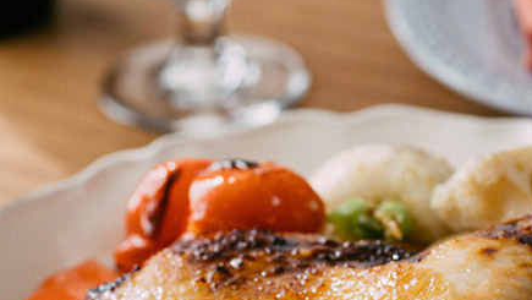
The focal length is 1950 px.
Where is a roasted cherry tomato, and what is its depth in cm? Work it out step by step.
Position in the image: (252, 198)
Edges: (188, 195), (323, 203)
Apparent size = √((323 - 188)² + (203 - 195)²) = 135 px
Actual size ≈ 4.5 cm
Distance = focal length · actual size / apparent size = 1950 · 4.5 / 135 = 65.0 cm
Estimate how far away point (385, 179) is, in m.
0.658
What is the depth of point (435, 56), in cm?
82.0
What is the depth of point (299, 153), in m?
0.725
